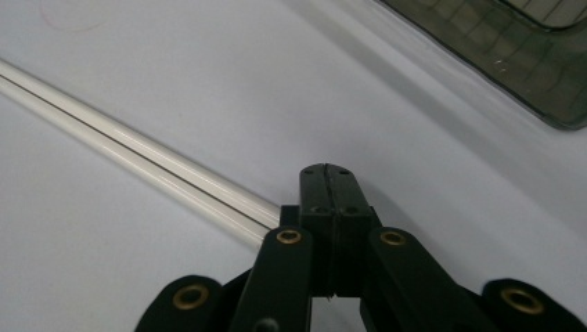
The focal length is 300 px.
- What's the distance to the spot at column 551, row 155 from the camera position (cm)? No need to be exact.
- 12 cm
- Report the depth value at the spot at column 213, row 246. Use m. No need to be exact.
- 0.09 m
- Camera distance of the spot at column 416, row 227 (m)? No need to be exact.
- 0.11 m
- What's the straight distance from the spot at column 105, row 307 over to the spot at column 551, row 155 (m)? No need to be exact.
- 0.18 m
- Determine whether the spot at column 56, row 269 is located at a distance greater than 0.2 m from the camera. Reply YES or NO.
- NO
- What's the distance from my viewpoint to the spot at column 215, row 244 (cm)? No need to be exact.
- 9 cm
